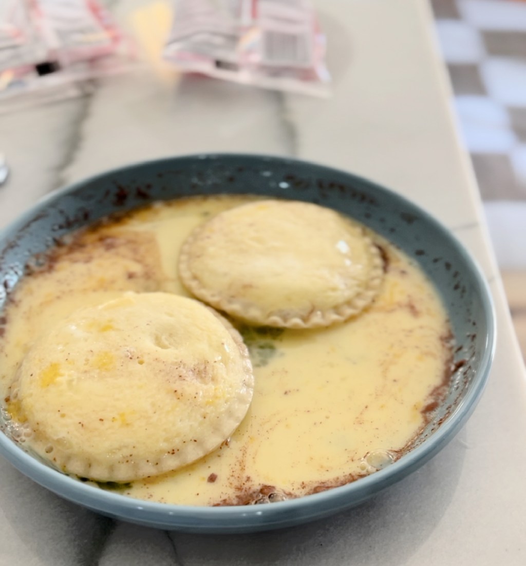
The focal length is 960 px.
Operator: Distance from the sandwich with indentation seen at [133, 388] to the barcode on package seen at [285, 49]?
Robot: 31.1 cm
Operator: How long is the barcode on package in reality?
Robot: 3.2 cm
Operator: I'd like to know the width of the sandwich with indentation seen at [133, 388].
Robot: 9.8 cm
